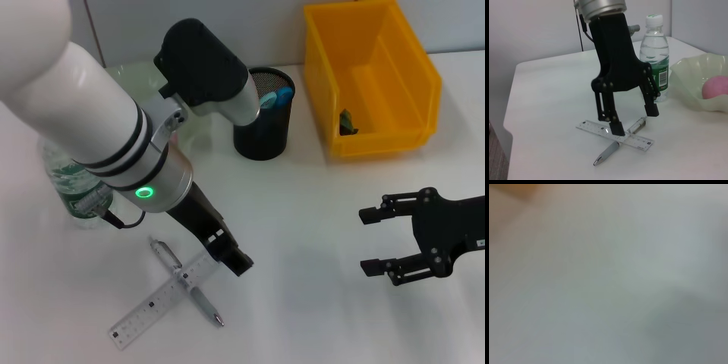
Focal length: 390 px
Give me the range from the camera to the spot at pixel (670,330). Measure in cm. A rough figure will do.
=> It's 29 centimetres away.
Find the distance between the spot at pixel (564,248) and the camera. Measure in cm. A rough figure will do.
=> Roughly 31 centimetres.
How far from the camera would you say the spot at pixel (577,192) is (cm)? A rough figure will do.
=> Approximately 33 centimetres.
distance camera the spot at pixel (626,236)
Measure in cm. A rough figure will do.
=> It's 32 centimetres away.
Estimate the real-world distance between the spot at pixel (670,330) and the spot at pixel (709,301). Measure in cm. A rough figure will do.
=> Estimated: 4 centimetres.
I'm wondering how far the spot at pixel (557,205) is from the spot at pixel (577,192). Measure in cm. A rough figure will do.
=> About 2 centimetres, straight-line.
